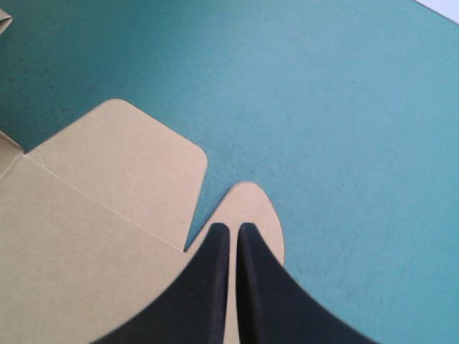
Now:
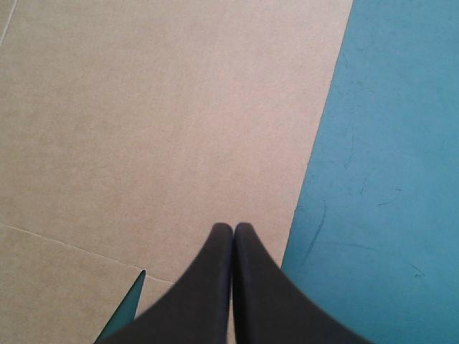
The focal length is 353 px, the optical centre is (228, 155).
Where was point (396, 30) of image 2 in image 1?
out of view
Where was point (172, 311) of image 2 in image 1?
on the gripper
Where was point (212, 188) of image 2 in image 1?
out of view
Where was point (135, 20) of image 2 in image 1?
[75, 296]
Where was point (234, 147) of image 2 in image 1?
out of view
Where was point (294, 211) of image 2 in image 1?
out of view
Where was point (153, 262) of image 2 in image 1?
out of view
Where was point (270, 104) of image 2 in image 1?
out of view
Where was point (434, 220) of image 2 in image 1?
out of view
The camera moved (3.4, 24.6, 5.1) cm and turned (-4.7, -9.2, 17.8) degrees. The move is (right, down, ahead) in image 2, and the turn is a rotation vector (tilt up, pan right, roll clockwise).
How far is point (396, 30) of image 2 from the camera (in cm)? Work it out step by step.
In image 1: out of view, so can't triangulate
Depth ≈ 28.8 cm
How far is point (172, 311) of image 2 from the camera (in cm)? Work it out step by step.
In image 1: it moves with the camera, so can't triangulate
Depth ≈ 7.0 cm
